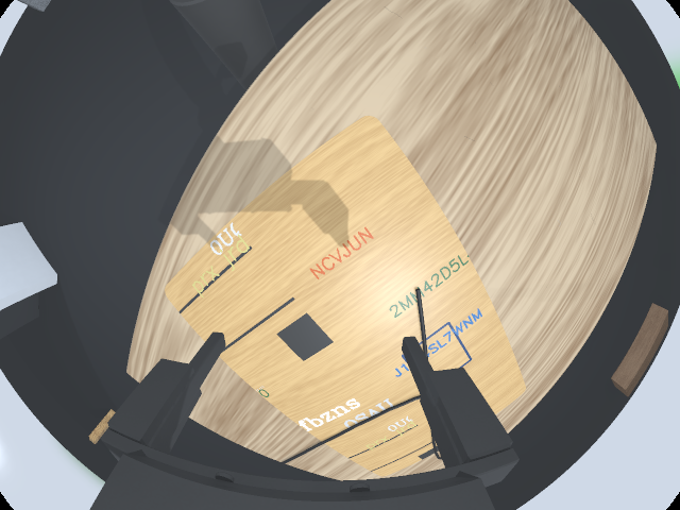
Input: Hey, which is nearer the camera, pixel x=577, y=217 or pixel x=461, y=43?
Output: pixel x=461, y=43
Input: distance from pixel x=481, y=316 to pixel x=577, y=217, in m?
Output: 0.180 meters
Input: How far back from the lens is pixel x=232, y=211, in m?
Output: 0.204 meters
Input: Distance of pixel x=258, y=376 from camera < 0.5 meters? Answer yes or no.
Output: yes
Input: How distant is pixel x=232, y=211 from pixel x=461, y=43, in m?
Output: 0.275 meters
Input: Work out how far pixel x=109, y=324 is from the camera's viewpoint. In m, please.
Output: 0.884 meters
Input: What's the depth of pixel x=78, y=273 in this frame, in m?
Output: 0.820 meters
